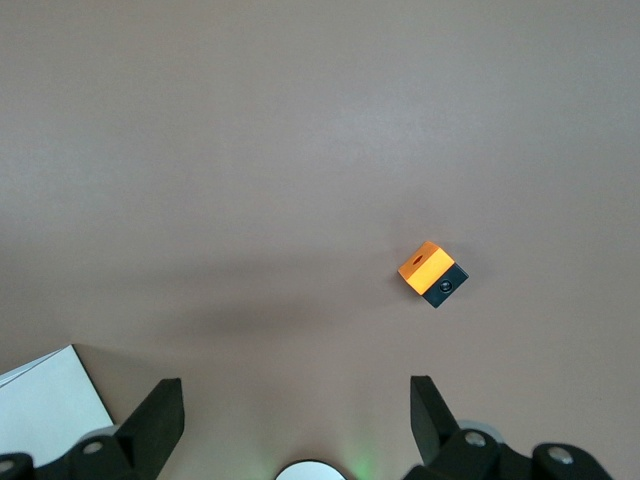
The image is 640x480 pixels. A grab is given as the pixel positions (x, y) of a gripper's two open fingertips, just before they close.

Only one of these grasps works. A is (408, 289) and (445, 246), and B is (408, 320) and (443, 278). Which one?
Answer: A

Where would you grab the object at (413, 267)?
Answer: [[411, 292], [456, 257]]

